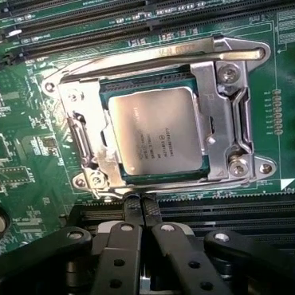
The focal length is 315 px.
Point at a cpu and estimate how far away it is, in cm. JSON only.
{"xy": [155, 128], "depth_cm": 14.4}
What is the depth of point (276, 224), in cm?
15.7
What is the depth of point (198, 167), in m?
0.147
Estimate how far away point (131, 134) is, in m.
0.147
